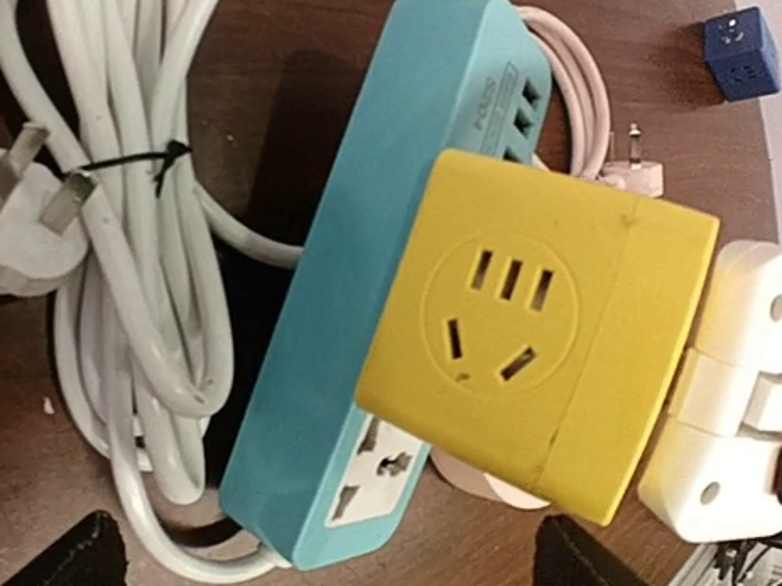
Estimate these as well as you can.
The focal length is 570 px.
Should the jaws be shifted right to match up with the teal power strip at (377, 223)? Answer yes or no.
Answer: Yes.
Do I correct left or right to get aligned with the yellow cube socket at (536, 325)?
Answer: Right.
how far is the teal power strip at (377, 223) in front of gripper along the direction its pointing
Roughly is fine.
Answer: About 6 cm.
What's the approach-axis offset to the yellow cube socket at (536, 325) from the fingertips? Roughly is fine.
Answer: About 2 cm.
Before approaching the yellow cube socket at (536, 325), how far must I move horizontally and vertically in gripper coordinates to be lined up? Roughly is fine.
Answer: 4 cm right / 4 cm up.
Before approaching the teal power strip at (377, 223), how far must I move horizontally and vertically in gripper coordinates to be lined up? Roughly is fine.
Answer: 1 cm right / 4 cm up.
